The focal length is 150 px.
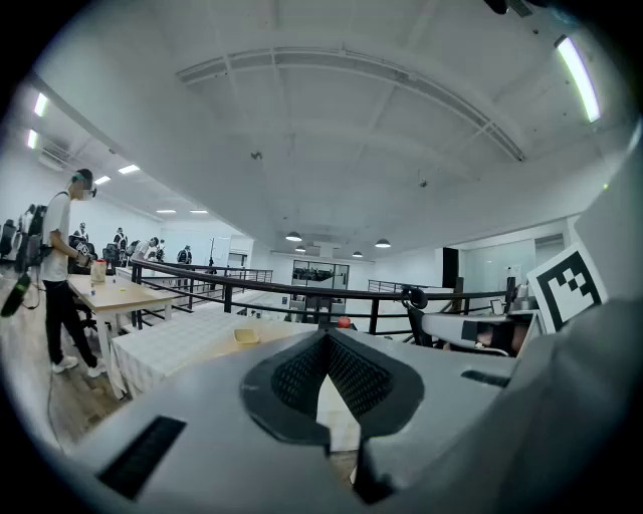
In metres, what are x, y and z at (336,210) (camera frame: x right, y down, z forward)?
(0.436, -1.543, 5.126)

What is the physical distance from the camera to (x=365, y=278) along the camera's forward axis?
7754 millimetres

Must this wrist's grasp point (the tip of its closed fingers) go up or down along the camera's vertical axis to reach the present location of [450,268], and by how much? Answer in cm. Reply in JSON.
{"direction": "down", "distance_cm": 41.3}

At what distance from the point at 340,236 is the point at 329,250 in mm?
939

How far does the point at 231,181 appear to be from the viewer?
2.908 meters

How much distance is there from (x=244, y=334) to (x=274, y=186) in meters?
4.154

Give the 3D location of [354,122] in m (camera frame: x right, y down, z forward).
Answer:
(0.549, -2.368, 2.186)

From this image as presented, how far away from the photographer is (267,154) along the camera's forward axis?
290.4 centimetres

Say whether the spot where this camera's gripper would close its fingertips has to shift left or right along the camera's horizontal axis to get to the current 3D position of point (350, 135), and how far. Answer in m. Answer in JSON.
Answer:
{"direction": "right", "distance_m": 0.501}

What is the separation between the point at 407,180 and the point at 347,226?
3.120m

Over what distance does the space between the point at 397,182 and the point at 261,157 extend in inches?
126.78

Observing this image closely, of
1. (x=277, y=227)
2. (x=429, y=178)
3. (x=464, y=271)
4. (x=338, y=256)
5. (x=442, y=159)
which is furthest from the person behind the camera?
(x=338, y=256)

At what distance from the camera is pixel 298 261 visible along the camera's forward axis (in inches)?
300.39

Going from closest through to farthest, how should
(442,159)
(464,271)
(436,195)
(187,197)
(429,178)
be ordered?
(187,197) → (442,159) → (429,178) → (436,195) → (464,271)

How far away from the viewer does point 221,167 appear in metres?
2.463

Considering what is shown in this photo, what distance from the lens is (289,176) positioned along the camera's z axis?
3.626 meters

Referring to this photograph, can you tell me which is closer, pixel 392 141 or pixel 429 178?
pixel 392 141

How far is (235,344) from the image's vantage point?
61.4cm

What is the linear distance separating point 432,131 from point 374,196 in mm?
2384

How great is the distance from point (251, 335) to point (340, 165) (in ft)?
12.105

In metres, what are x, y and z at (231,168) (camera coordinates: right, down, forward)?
(-1.982, -1.872, 2.720)

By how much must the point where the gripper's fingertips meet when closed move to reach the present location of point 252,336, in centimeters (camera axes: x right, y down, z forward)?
(-39.9, 40.2, 62.4)

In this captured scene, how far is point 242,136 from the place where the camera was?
236.5 centimetres

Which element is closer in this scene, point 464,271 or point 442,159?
point 442,159

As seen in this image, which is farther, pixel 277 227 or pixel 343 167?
pixel 277 227

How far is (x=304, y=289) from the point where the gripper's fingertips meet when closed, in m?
1.277

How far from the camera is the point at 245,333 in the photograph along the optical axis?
0.733m
